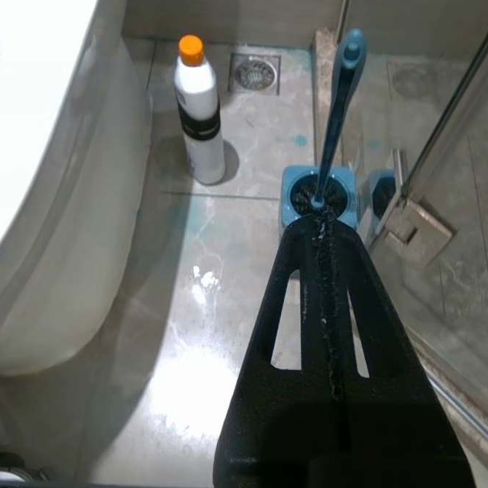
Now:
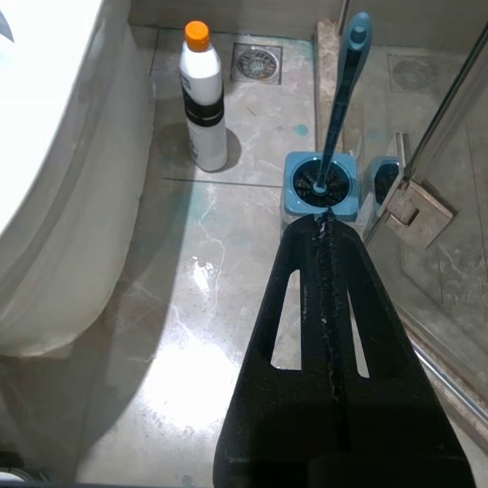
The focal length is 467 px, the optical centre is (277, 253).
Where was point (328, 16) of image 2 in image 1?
[326, 25]
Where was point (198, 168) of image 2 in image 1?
[196, 181]
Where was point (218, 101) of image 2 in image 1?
[214, 115]
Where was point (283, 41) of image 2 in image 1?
[281, 51]
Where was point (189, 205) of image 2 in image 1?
[187, 218]
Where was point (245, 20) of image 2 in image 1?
[242, 31]
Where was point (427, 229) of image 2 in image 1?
[426, 249]
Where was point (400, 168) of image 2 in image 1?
[398, 186]
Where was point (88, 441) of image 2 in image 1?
[85, 461]
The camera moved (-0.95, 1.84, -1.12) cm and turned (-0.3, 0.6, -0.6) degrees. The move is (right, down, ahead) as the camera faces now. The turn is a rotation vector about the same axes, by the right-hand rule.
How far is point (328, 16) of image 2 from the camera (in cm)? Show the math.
Same point in image 1: (326, 25)
Lens distortion: small
With the camera's turn undone = (326, 25) rotated by (0.3, -0.6, 0.6) degrees = (324, 23)
Shift in y = 23 - 16 = 7 px, too small to triangulate
Depth by eye ≈ 92.6 cm
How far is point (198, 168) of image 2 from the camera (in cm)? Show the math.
Same point in image 1: (196, 181)
Lens distortion: small
With the camera's turn undone = (196, 181) rotated by (0.3, -0.6, 0.6) degrees = (192, 177)
Shift in y = 177 - 168 = 9 px, too small to triangulate
Depth by eye ≈ 83.6 cm
